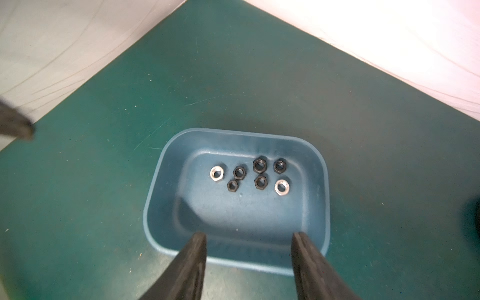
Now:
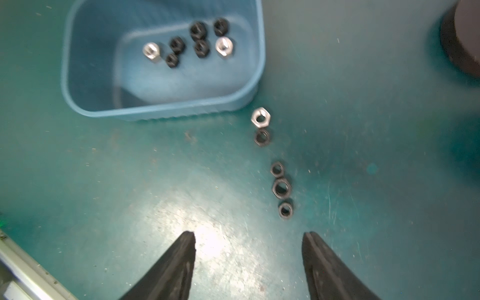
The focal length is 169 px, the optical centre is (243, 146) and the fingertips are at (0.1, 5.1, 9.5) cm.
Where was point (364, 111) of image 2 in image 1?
[407, 286]
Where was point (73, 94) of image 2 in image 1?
[149, 217]
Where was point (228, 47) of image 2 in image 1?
[286, 189]
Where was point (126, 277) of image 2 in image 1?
out of view
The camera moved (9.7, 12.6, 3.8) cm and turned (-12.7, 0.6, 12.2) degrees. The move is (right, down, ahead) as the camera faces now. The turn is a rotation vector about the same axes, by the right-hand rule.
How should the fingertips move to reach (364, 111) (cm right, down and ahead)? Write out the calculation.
Same point in image 1: (407, 286)
Lens distortion: small, but non-square pixels can throw off triangulation
Estimated depth ≈ 23.3 cm
Right of the camera ≈ 16.7 cm
Down from the camera ≈ -4.6 cm
Offset = (right, down, depth) − fingertips = (16.7, -4.6, 23.3) − (0.1, 5.1, 9.5) = (16.6, -9.7, 13.8) cm
Between the fingers? no
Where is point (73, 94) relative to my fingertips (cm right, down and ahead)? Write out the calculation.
Same point in image 1: (149, 217)
Lens distortion: small
Corrected for the turn = (149, 217) rotated by (12.7, -0.6, -12.2) degrees = (166, 193)
Shift in y = 193 − 94 = 99 px
Pixels from centre = 193 − 146 = 47 px
Depth = (focal length × move down − pixels from centre × move ahead) / shift = (169 × 12.6 − 47 × 3.8) / 99 = (2129.4 − 178.6) / 99 = 1950.8 / 99 = 19.7 cm
Right of the camera ≈ -20.0 cm
Down from the camera ≈ -5.7 cm
Offset = (right, down, depth) − fingertips = (-20.0, -5.7, 19.7) − (0.1, 5.1, 9.5) = (-20.1, -10.8, 10.2) cm
Between the fingers? no
